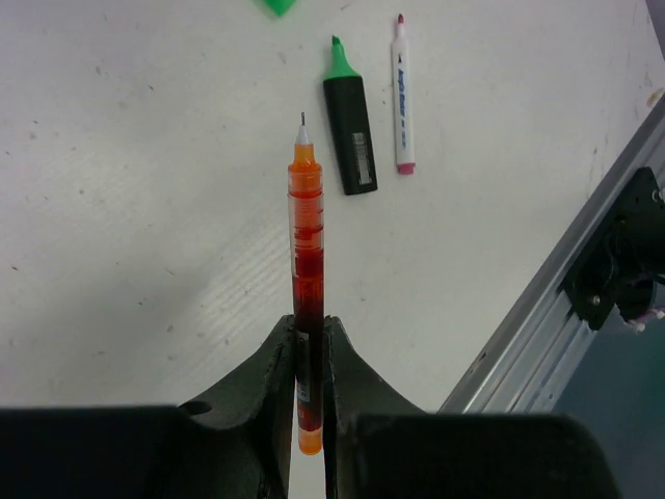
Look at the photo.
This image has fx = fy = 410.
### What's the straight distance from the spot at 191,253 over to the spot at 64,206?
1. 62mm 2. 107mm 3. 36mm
1

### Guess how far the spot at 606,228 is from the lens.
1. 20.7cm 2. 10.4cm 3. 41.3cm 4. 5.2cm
3

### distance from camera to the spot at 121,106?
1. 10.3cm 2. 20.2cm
2

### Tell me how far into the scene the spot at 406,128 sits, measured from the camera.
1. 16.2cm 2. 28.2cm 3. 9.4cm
2

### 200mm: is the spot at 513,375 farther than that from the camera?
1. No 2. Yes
2

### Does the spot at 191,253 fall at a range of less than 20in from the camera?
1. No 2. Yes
2

